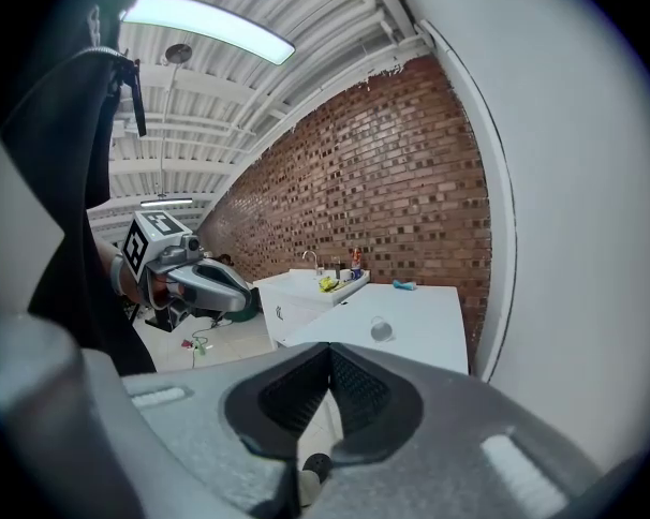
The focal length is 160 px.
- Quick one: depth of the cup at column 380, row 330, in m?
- 0.480 meters
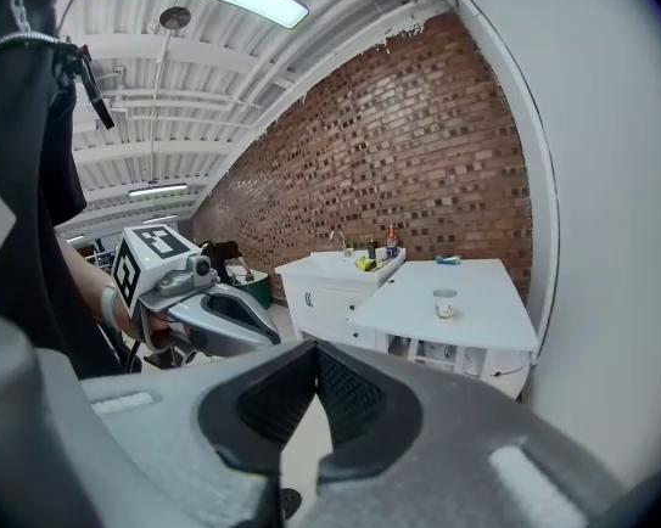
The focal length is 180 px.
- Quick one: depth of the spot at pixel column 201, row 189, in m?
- 4.206 meters
